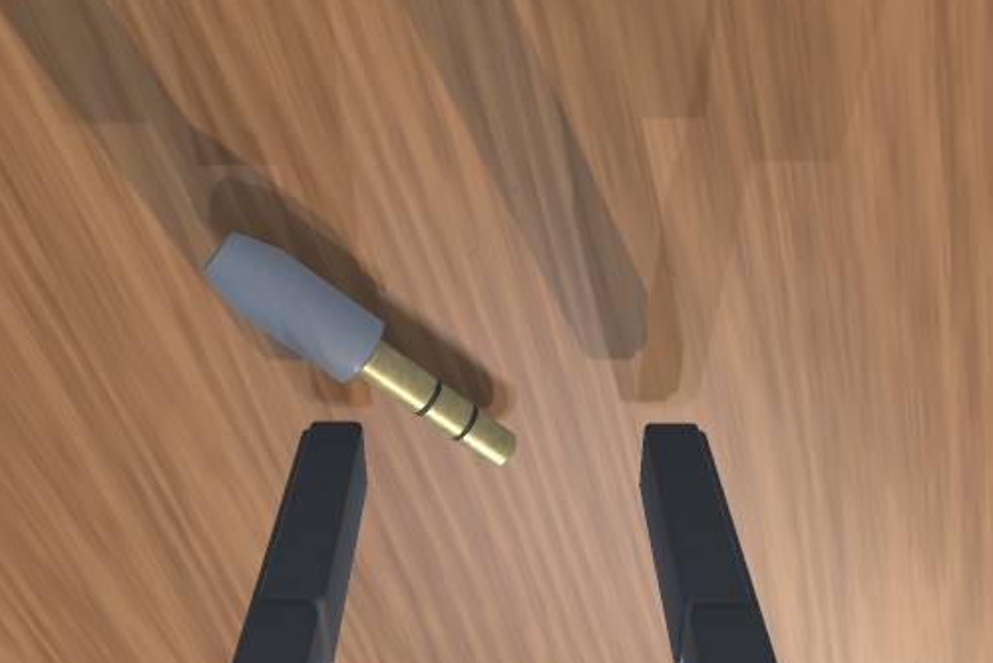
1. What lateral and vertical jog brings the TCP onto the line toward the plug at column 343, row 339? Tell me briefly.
Translate 0.024 m left and 0.022 m up.
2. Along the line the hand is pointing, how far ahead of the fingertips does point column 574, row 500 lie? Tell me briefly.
Something like 0.010 m.
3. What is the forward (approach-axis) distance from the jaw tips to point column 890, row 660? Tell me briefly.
About 0.010 m.
